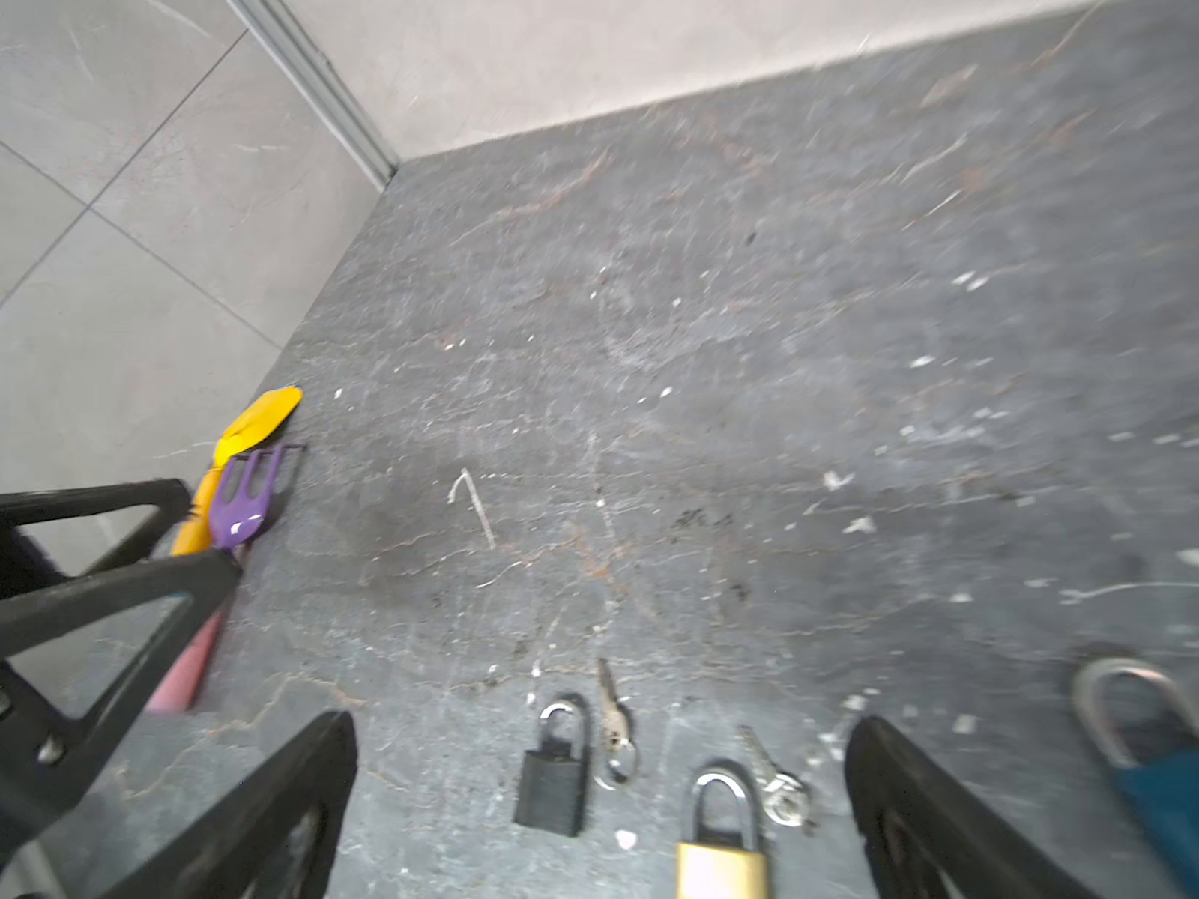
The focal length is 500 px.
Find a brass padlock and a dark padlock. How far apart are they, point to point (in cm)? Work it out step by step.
Brass padlock: pixel (716, 872), depth ≈ 19.5 cm
Dark padlock: pixel (556, 769), depth ≈ 23.8 cm
Offset in the image plane ≈ 6.7 cm
Depth offset = 23.8 − 19.5 = 4.3 cm
Distance = √(offset in the image plane² + depth offset²) = √(6.7² + 4.3²) = 8.0 cm
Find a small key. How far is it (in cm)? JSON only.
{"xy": [786, 797], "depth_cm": 20.3}
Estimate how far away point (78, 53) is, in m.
0.472
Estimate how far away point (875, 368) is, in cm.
26.8
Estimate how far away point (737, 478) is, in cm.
27.3
